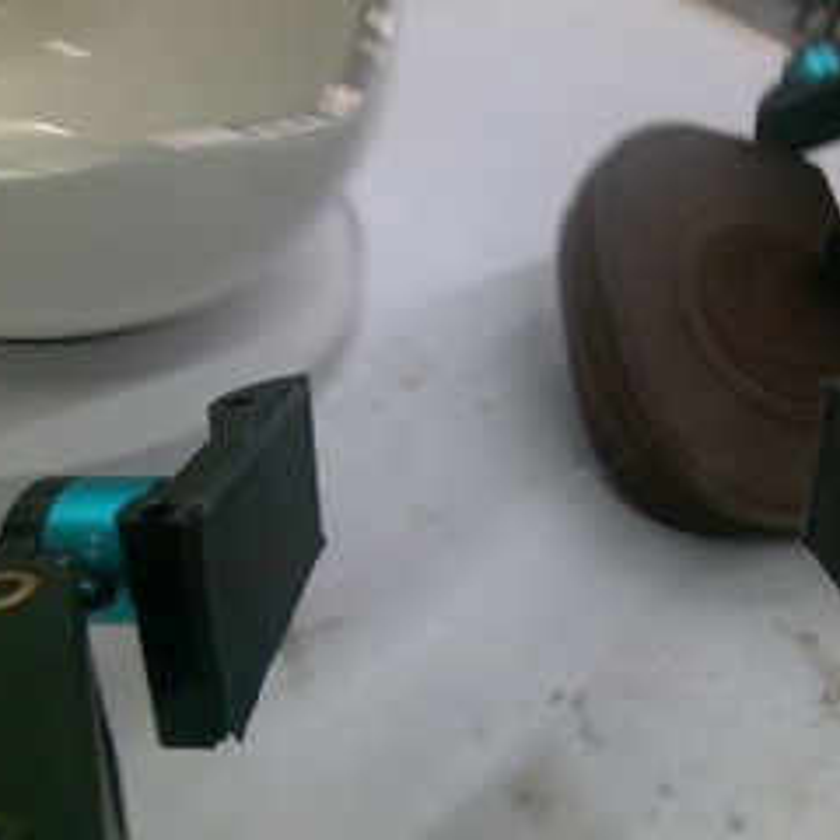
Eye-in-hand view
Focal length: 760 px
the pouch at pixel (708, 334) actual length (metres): 0.109
